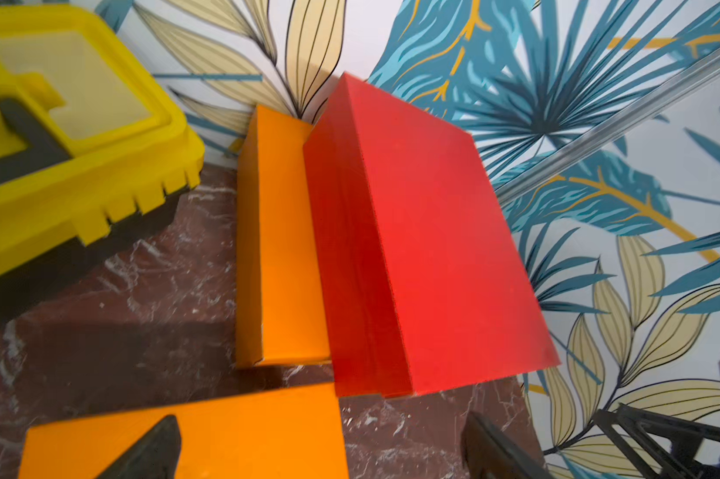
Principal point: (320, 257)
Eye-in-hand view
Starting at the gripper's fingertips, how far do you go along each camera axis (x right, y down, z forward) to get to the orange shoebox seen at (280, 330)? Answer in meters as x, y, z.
(-0.044, 0.020, 0.218)

